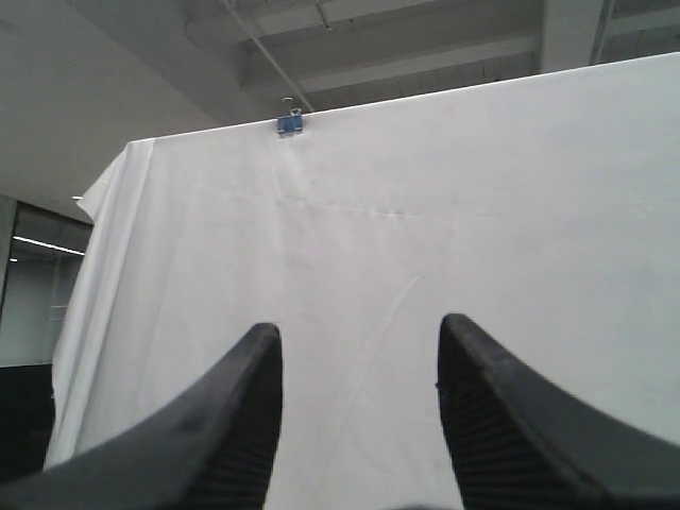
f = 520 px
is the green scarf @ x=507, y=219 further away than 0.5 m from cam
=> I can't answer that: there isn't a green scarf in the photo.
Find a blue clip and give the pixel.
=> x=289, y=121
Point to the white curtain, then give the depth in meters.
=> x=478, y=213, 0.884 m
